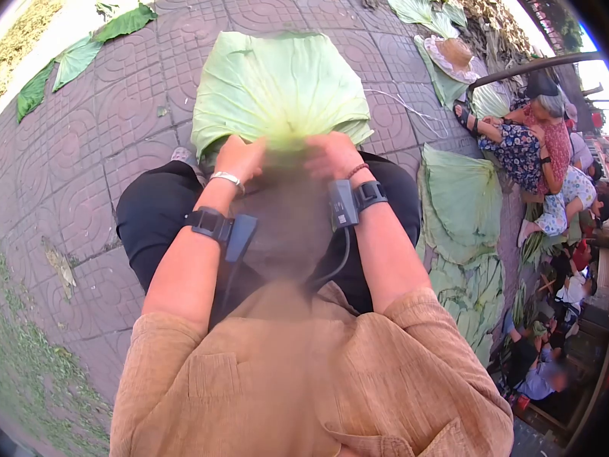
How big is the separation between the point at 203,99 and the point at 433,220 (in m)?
0.96

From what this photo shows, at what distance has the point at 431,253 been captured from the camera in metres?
0.96

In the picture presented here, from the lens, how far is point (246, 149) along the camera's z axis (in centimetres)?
34.0

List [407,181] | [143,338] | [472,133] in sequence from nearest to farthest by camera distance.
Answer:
[143,338] < [407,181] < [472,133]

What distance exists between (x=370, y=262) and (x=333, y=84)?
1.314 ft

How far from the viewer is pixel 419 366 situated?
0.18 meters

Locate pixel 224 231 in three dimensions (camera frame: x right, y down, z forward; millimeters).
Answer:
(-108, 4, 305)

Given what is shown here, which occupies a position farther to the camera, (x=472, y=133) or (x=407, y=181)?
(x=472, y=133)

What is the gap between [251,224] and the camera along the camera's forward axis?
1.035 ft

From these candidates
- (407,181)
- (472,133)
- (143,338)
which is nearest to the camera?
(143,338)

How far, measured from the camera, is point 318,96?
44.3 centimetres

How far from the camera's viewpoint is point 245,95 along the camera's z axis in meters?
0.41

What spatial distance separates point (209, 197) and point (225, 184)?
0.03 metres

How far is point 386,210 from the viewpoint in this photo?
0.34m

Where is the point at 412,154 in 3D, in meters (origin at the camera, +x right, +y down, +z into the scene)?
(0.459, -0.309, 0.881)

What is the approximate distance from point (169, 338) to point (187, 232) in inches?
5.46

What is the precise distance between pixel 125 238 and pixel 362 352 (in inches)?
13.76

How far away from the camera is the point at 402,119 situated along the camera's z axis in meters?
0.85

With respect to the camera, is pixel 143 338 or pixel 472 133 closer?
pixel 143 338

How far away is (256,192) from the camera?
2.383ft

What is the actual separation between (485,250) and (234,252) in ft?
4.31

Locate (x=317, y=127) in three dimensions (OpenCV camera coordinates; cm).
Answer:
(2.8, -19.5, 42.6)
